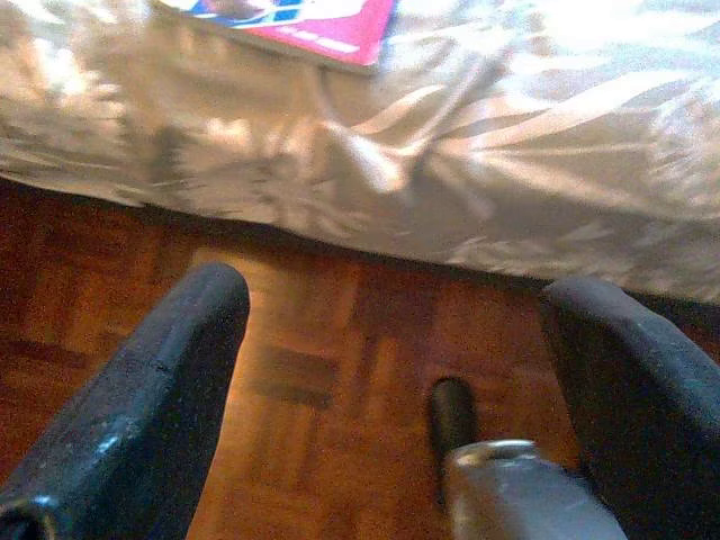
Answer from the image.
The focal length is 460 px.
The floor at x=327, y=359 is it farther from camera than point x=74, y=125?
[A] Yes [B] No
[A]
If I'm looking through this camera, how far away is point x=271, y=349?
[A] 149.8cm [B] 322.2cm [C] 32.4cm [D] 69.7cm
[D]
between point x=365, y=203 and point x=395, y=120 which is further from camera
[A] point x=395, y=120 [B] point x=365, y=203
[B]
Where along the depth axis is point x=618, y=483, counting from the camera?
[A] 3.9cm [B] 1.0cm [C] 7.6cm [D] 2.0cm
[C]
